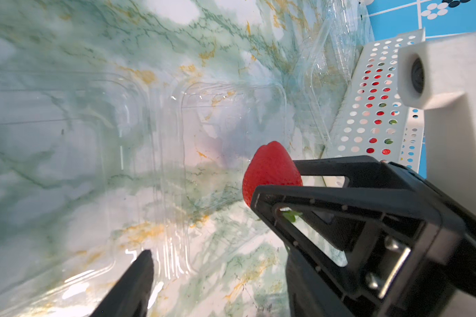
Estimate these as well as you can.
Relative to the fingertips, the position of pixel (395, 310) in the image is lower.
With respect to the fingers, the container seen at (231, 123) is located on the right.
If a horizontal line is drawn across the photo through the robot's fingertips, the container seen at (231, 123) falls above it.
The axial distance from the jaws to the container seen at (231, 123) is 10.1 centimeters.
